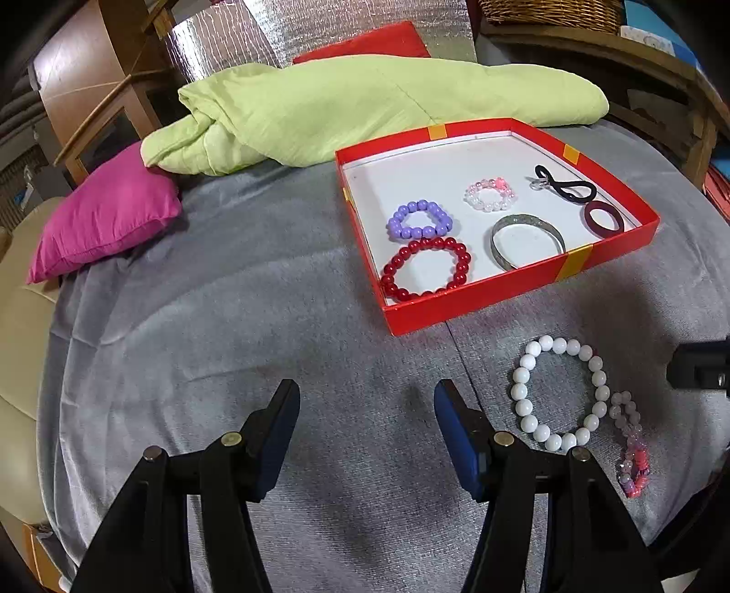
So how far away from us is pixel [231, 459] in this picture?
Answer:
About 0.066 metres
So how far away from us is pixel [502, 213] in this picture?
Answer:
About 0.209 metres
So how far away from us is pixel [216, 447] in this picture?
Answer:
About 0.069 metres
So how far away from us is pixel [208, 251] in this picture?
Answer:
About 0.318 metres
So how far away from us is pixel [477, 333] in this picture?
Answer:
About 0.159 metres
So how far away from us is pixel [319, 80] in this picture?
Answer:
About 0.297 metres
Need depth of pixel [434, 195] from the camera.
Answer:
About 0.246 metres
